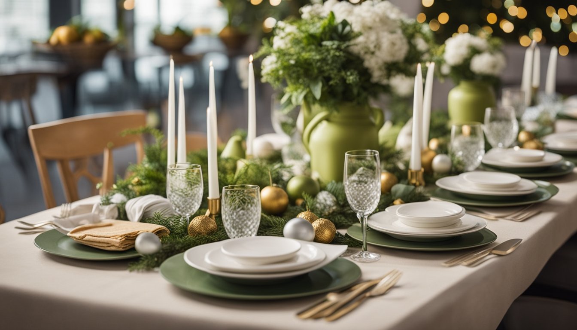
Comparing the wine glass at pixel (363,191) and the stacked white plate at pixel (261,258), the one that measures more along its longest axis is the stacked white plate.
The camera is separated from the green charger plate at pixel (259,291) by 5 ft.
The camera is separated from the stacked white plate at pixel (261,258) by 5 ft.
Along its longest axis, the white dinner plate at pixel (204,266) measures 1 ft.
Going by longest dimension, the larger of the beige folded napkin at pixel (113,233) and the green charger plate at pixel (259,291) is the green charger plate.
